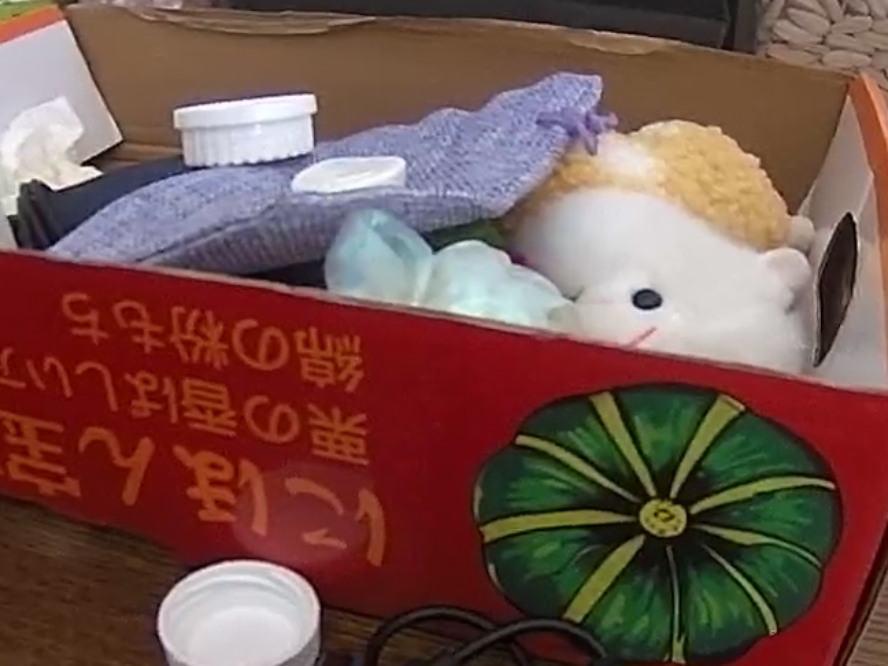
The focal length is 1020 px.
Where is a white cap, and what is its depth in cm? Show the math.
Pixel: (239, 628)
Edges: (156, 633), (321, 633)
Size in pixels = 321 - 156 = 165 px
Real size ≈ 3.1 cm
Depth = focal length · real size / size in pixels = 1020 · 3.1 / 165 = 19.2 cm
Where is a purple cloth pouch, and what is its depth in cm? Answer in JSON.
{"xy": [262, 215], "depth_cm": 17.6}
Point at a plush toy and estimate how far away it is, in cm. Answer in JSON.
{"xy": [674, 262], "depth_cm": 22.8}
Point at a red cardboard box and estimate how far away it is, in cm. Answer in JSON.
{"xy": [250, 413], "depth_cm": 17.4}
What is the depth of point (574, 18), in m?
0.450
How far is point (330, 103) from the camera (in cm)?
37.6
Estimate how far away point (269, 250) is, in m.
0.181
